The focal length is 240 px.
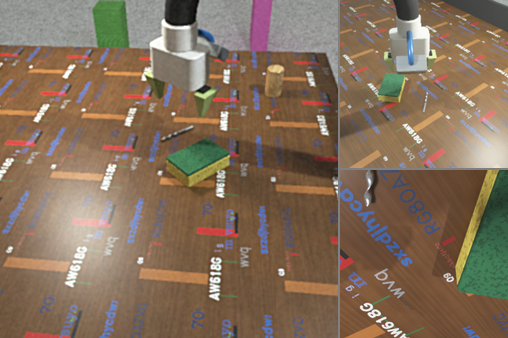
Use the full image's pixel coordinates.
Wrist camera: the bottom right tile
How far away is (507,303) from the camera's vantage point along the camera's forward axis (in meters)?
0.24

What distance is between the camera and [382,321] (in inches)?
10.60

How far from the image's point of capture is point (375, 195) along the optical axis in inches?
7.19

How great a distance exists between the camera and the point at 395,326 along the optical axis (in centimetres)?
27.4

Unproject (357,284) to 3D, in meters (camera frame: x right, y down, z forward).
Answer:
(-0.065, 0.029, 0.238)

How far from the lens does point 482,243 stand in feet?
0.55

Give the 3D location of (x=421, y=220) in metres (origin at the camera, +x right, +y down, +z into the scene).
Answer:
(-0.002, -0.027, 0.194)

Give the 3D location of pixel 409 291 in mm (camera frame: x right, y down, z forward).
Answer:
(-14, 38, 241)

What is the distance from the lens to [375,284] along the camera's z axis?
0.24 m

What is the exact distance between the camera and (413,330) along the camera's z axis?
0.28 m

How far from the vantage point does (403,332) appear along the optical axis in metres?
0.28

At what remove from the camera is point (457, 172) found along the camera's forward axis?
0.17 m
